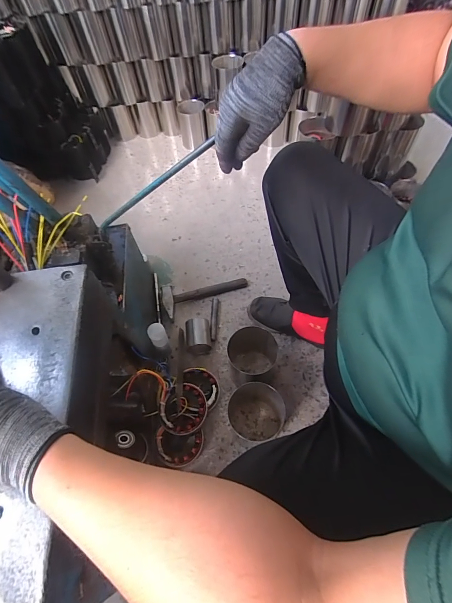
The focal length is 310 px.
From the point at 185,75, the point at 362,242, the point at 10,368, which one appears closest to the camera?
the point at 10,368

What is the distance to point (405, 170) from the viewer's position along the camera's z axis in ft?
3.310

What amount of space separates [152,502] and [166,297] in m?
0.739

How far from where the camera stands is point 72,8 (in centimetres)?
114.0

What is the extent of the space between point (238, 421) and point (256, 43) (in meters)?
1.409

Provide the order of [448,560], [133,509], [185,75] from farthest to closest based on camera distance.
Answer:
[185,75] > [133,509] > [448,560]

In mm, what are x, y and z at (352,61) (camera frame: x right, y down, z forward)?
(156, -295, 378)

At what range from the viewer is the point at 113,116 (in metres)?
1.409

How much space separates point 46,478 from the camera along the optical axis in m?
0.262

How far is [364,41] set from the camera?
37.5 centimetres

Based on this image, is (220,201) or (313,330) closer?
(313,330)

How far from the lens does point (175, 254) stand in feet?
3.593

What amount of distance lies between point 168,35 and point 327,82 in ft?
3.855

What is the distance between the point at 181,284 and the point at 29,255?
0.490 m

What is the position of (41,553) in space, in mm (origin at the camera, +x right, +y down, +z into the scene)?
(-191, 262, 318)

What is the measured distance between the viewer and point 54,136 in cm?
124.7

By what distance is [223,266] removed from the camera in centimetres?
105.6

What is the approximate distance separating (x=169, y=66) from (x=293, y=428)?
1.439 metres

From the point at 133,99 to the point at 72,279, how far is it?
4.137 feet

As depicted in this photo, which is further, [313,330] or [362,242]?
[313,330]

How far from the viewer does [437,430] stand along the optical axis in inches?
10.62

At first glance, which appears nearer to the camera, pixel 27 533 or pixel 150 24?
pixel 27 533

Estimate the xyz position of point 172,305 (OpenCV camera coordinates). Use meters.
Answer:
(-0.164, 0.012, 0.937)
